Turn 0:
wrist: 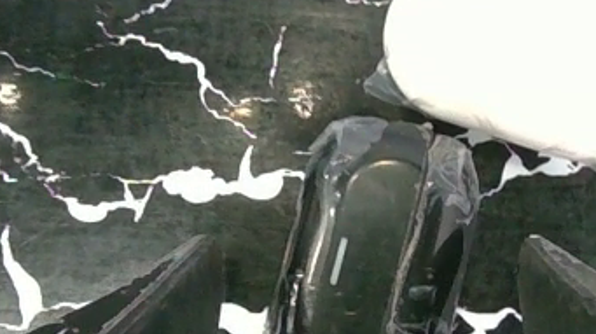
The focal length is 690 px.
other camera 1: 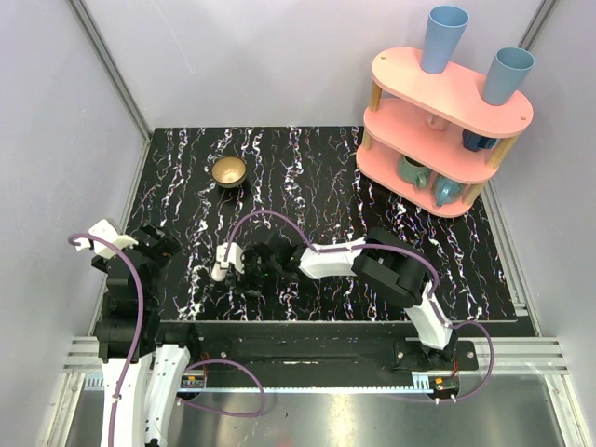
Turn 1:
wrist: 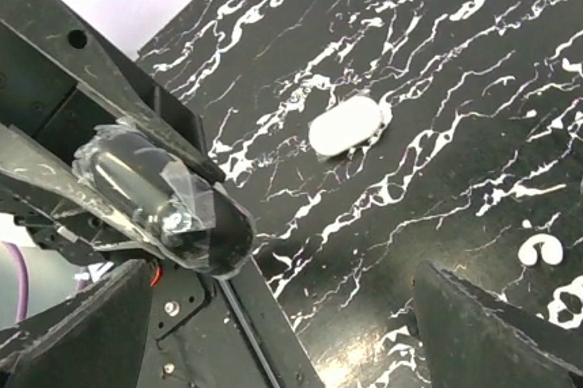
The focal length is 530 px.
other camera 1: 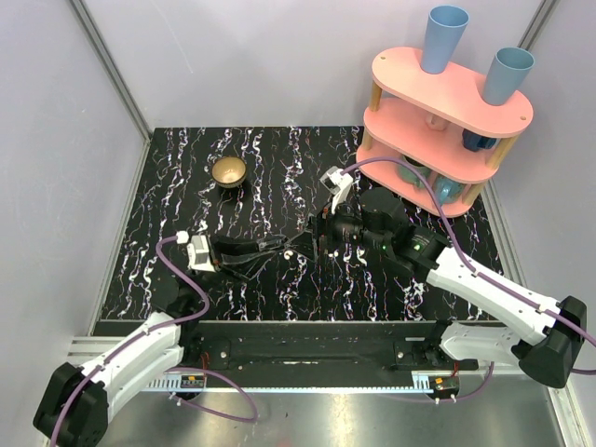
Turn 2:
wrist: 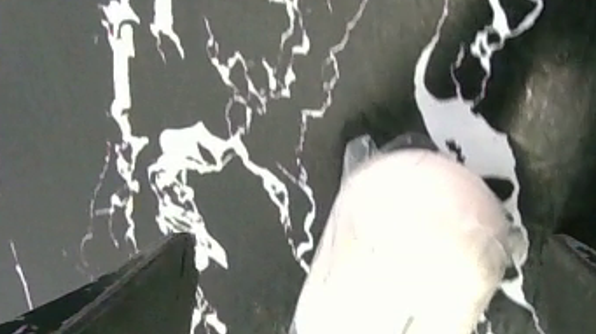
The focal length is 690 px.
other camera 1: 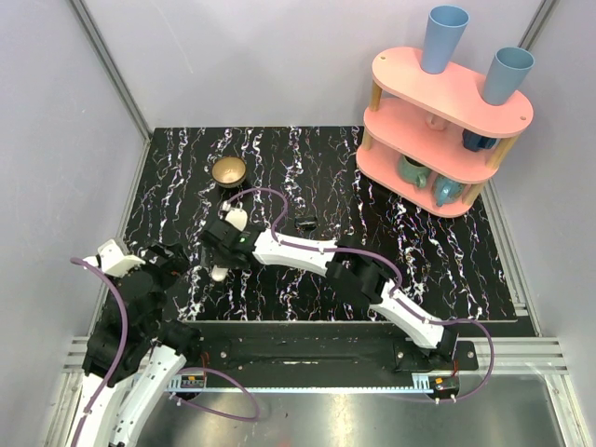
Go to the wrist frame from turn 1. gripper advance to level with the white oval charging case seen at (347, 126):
26.9 centimeters
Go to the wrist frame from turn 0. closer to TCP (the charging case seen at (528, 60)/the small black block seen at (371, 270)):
the small black block
